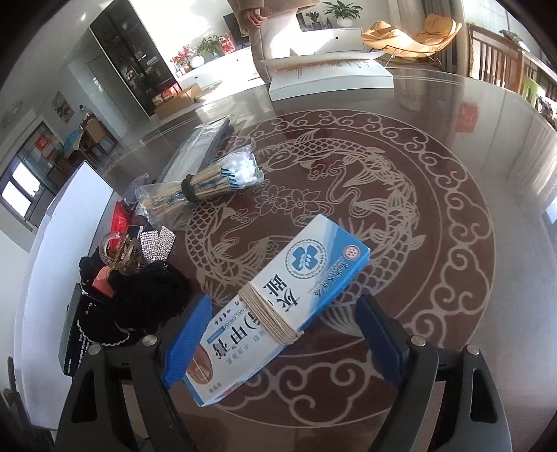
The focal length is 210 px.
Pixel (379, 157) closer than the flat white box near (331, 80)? Yes
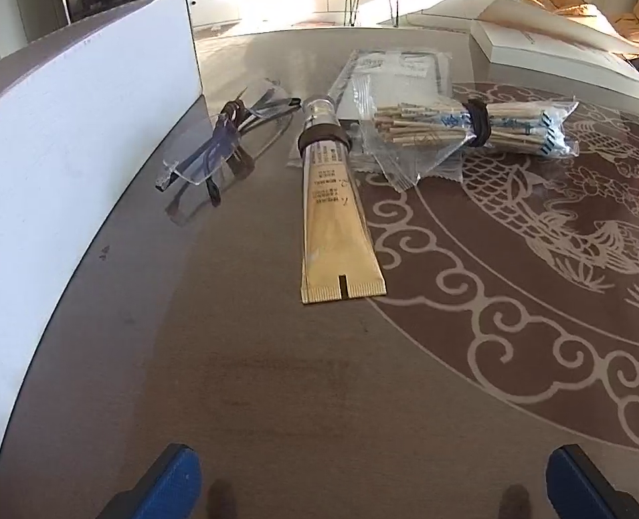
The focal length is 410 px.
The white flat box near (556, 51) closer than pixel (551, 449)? No
